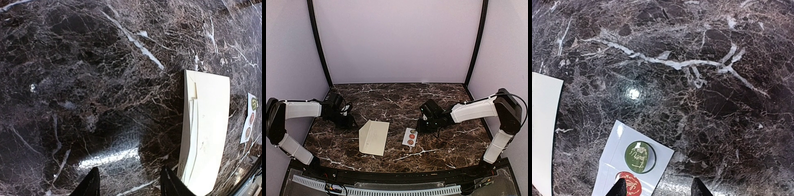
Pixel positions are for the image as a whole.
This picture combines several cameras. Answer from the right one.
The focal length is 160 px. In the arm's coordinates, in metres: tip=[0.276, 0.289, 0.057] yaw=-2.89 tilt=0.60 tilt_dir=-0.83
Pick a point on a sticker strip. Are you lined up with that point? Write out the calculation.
Sticker strip: pixel (642, 192)
Going straight down, the gripper lands at: (674, 165)
Gap right in the image ≈ -0.033 m
Gap up in the image ≈ -0.032 m
Image right, in the arm's axes = (cos(yaw), sin(yaw)) = (cos(-2.89), sin(-2.89)) = (-0.969, -0.249)
Image up, in the arm's axes = (-sin(yaw), cos(yaw)) = (0.249, -0.969)
Move = gap right × image right + gap up × image up = -0.033 × (-0.969, -0.249) + (-0.032) × (0.249, -0.969) = (0.024, 0.039) m
New position = tip + move = (0.276, 0.289) + (0.024, 0.039) = (0.300, 0.328) m
Distance to move = √(0.024² + 0.039²) = 0.046 m
Lined up (within 0.02 m)? 0.046 ≥ 0.02, so no
